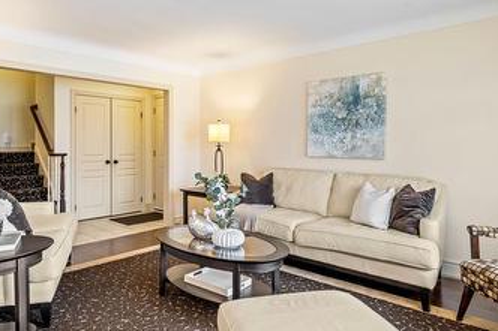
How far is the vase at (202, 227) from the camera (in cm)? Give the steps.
Opposite edges: (190, 217), (217, 228)
Physical span ≈ 23.3 cm
Span in the image = √((217 - 190)² + (228 - 217)²) = 29 px
Focal length ≈ 370 px
Distance = focal length · physical span / span in the image = 370 · 23.3 / 29 = 297.3 cm
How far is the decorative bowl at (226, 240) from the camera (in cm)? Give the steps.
Opposite edges: (211, 238), (245, 238)
Physical span ≈ 24.8 cm
Span in the image = 245 - 211 = 34 px
Distance = focal length · physical span / span in the image = 370 · 24.8 / 34 = 269.9 cm
